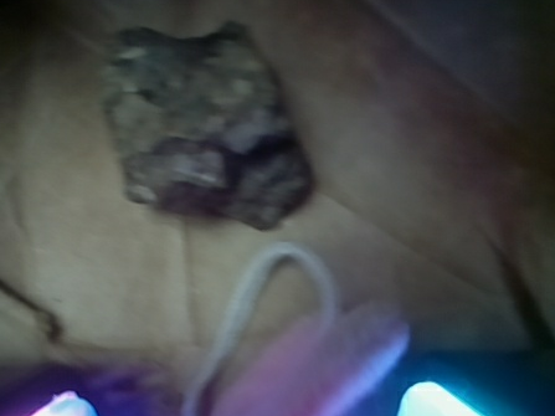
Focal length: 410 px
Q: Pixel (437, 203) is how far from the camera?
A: Approx. 81 mm.
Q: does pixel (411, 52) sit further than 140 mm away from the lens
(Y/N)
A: N.
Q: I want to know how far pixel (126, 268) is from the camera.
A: Approx. 71 mm.
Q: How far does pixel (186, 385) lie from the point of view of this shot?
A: Approx. 67 mm.
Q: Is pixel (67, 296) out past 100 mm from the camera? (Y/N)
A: N.
